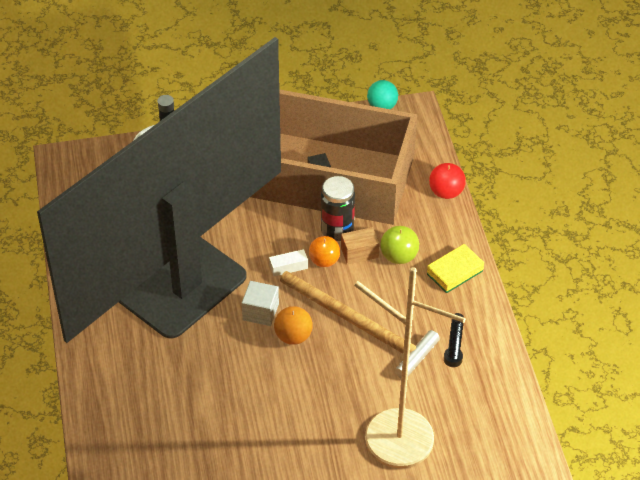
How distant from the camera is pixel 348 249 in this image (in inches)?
114.76

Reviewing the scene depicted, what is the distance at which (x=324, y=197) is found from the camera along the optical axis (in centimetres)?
291.4

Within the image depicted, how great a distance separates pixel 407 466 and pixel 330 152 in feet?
2.559

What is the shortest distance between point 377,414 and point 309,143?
700 mm

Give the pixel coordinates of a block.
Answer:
(360, 245)

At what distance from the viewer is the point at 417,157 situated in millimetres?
3139

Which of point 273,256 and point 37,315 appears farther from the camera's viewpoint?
point 37,315

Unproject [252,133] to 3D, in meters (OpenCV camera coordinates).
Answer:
(-0.126, -0.199, 2.810)

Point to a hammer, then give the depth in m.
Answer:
(364, 322), 2.826 m

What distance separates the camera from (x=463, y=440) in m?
2.685

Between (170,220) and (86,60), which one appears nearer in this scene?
(170,220)

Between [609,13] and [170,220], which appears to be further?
[609,13]

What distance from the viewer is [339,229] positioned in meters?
2.955

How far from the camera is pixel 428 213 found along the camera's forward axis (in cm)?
303.7

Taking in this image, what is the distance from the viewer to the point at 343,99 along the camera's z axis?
14.598ft

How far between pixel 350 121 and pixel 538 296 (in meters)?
1.084

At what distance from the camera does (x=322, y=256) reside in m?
2.905

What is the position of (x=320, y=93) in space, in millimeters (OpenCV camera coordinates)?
(1, -435, 4466)

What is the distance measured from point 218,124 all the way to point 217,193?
0.173 meters
